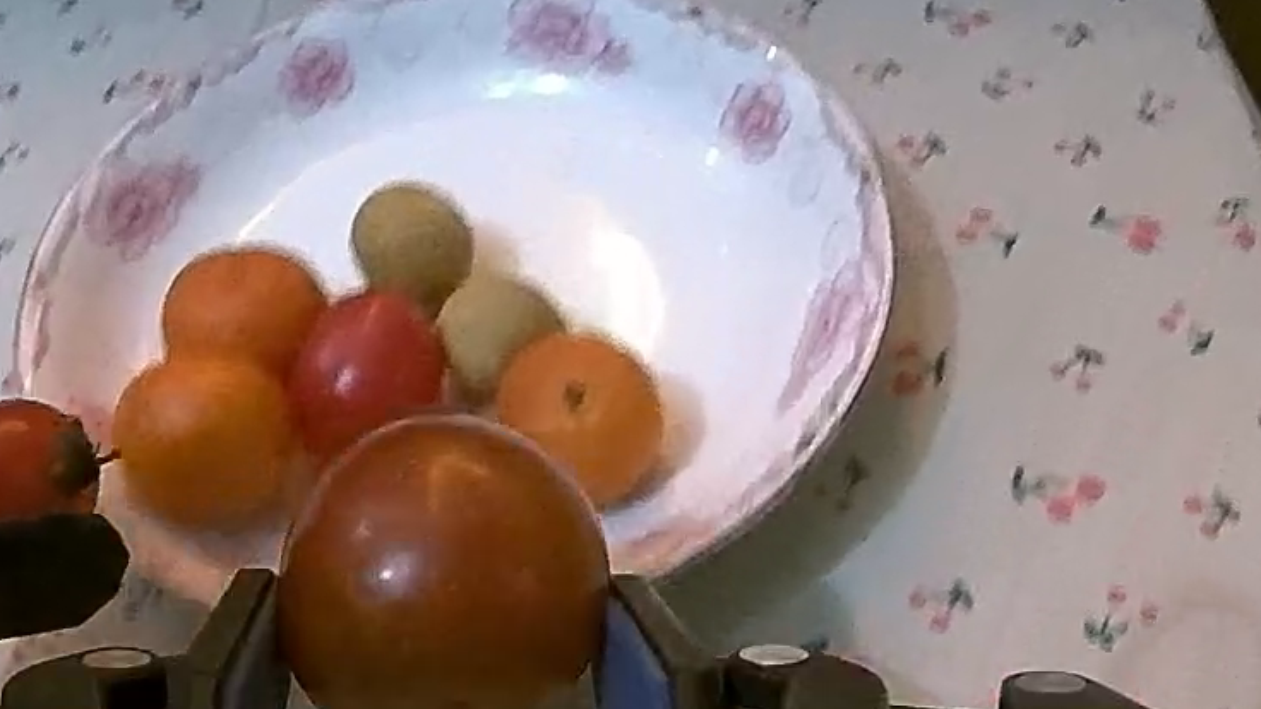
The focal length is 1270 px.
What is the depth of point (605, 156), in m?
0.301
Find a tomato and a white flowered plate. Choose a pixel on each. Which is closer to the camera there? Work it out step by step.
Tomato: pixel (369, 369), depth ≈ 24.2 cm
White flowered plate: pixel (634, 151), depth ≈ 29.9 cm
Comparison: 24.2 < 29.9
Answer: tomato
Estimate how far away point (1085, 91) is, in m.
0.302
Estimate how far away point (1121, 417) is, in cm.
23.7
